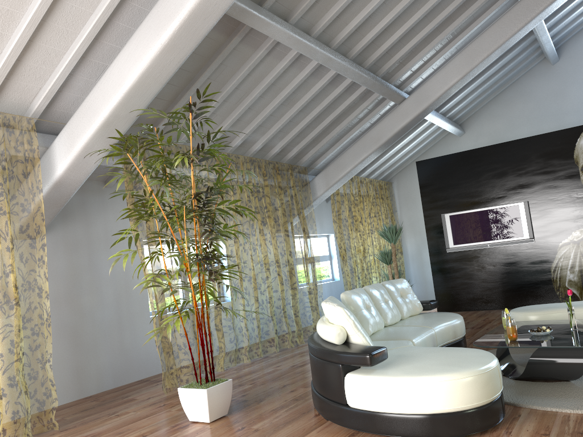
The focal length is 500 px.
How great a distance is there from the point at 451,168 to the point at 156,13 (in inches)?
237

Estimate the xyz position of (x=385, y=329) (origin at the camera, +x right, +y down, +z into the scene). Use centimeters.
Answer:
(86, 102, 465)

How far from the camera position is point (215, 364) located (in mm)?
9091

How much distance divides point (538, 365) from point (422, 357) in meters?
1.01

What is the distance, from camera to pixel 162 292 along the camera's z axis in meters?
3.50

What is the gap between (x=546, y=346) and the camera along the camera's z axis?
11.7 feet

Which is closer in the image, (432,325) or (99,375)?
(432,325)

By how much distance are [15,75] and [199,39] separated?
4.93ft

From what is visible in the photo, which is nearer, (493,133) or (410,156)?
(493,133)

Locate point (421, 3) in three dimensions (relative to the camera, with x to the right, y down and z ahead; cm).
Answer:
(151, -249, 584)

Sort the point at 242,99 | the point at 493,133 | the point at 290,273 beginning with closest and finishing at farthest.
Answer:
the point at 242,99, the point at 493,133, the point at 290,273

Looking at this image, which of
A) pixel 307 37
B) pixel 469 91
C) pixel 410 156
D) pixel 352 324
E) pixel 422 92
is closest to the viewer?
pixel 352 324

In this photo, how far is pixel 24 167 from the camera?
30.5 feet

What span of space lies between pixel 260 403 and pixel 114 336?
88.2 inches

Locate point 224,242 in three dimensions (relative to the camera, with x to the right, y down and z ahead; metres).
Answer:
(-0.49, 0.18, 3.66)

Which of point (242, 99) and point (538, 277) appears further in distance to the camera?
point (538, 277)

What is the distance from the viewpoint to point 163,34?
3.62 meters

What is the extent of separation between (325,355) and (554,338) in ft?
5.95

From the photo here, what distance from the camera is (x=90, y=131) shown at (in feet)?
13.4

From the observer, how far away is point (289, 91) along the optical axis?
19.5 feet

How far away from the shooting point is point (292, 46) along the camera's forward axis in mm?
4926

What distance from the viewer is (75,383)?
5.11 meters

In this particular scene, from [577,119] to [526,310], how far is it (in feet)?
17.5
